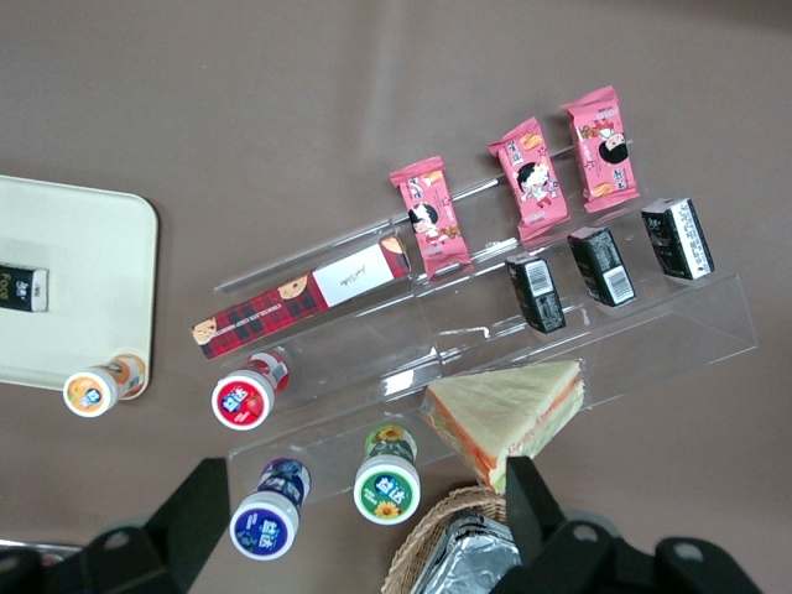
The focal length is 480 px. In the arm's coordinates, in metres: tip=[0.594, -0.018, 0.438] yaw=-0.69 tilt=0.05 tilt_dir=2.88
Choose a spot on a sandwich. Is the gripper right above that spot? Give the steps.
Sandwich: pixel (493, 415)
Where the gripper would land: (410, 296)
Error right in the picture ~ 0.071 m
Error up in the picture ~ -0.078 m
Picture right, in the arm's axes = (cos(yaw), sin(yaw)) = (cos(-0.69), sin(-0.69)) = (0.771, -0.637)
Picture up, in the arm's axes = (-sin(yaw), cos(yaw)) = (0.637, 0.771)
Move = error right * picture right + error up * picture up = 0.071 * (0.771, -0.637) + (-0.078) * (0.637, 0.771) = (0.005, -0.105) m
Goal = tip + move = (0.594, -0.018) + (0.005, -0.105) = (0.599, -0.123) m
Length of the move = sqrt(0.005**2 + (-0.105)**2) = 0.105 m
Lined up (within 0.02 m)? 0.105 >= 0.02, so no
